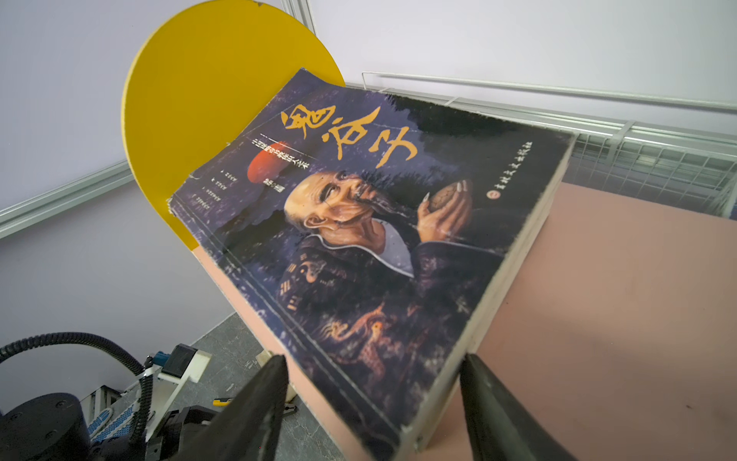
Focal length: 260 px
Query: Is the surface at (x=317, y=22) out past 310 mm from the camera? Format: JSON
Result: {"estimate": true}
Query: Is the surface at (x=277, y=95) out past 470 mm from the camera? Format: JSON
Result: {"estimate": false}
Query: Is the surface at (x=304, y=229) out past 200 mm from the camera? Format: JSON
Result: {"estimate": false}
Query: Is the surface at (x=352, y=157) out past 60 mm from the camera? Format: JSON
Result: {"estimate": true}
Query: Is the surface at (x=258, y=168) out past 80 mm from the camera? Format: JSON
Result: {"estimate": true}
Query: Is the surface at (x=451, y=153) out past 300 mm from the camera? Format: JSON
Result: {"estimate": false}
